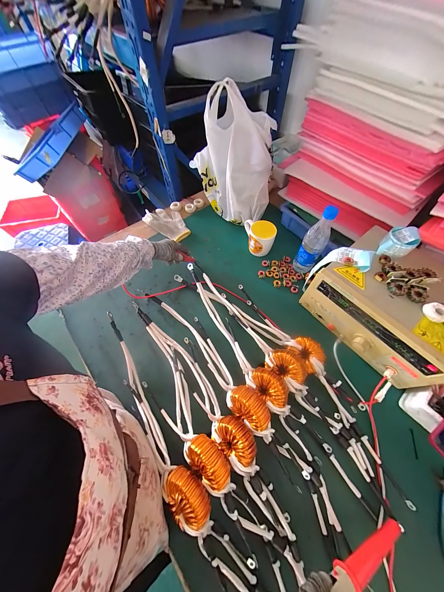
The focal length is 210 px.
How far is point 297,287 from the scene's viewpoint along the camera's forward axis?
65.7 cm

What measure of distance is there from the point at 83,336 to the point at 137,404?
258mm

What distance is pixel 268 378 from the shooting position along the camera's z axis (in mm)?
457

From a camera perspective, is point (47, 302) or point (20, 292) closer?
point (20, 292)

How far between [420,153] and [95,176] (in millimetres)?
1443

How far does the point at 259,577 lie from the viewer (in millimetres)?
359

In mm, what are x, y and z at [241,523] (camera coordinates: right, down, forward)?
(34, 400, 362)

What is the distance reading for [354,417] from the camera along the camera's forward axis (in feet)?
1.577

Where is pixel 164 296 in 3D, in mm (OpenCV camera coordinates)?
(-181, 2, 647)

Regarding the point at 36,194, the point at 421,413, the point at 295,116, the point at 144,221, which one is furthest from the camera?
the point at 36,194

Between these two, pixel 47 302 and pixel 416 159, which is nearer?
pixel 47 302

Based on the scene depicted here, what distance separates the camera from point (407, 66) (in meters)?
0.442

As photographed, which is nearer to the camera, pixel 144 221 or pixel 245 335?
pixel 245 335

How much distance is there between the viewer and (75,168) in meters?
1.137

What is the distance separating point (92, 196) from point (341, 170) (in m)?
1.341

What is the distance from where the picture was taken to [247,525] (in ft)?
1.215

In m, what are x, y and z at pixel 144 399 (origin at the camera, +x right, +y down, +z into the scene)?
(-0.189, 0.253, 0.501)

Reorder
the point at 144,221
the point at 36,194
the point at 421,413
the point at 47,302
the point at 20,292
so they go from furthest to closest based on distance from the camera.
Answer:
the point at 36,194 → the point at 144,221 → the point at 421,413 → the point at 47,302 → the point at 20,292

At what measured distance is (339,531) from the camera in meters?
0.375

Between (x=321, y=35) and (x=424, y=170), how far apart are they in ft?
1.420

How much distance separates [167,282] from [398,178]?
71.8cm

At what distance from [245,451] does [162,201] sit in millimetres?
1194

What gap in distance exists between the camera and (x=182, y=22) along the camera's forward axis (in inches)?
25.68
